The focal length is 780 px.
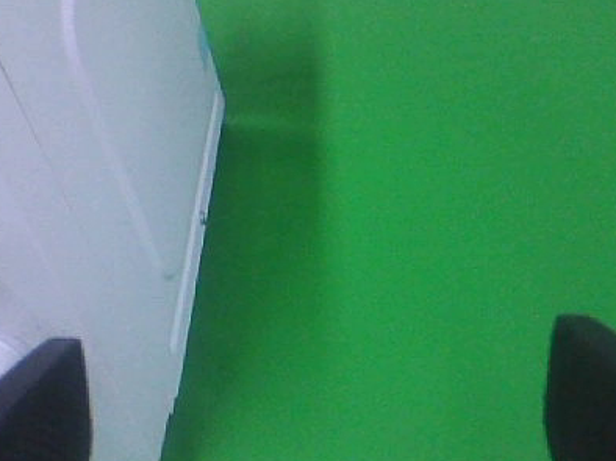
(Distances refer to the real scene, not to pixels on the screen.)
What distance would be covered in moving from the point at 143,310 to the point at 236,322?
0.091 meters

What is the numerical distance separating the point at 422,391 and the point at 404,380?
0.011 metres

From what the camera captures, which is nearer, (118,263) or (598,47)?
(118,263)

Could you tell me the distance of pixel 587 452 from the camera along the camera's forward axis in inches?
4.24

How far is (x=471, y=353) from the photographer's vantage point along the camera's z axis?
0.414 meters

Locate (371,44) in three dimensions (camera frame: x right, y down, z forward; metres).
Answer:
(0.051, -0.149, 0.619)

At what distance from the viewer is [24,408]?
4.01 inches

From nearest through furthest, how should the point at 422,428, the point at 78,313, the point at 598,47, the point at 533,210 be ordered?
the point at 78,313 → the point at 422,428 → the point at 533,210 → the point at 598,47

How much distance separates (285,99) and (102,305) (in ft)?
0.999

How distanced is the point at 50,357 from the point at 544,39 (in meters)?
0.550

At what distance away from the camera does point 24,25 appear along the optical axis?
0.258 meters

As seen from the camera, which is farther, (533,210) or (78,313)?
(533,210)

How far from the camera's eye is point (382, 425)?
391mm

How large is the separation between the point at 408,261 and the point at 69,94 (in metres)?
0.237

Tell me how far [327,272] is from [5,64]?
255 mm

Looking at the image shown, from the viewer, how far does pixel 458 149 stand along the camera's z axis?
1.708ft

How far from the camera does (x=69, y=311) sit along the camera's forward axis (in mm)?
287

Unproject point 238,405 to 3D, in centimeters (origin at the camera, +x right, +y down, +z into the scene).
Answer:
(-3.6, 8.9, 40.7)

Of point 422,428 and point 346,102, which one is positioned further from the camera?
point 346,102

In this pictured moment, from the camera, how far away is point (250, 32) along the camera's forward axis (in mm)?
656

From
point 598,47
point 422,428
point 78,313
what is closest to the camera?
point 78,313

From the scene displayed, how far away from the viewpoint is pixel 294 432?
15.50 inches

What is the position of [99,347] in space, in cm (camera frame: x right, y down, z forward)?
(-8.2, 4.6, 31.3)
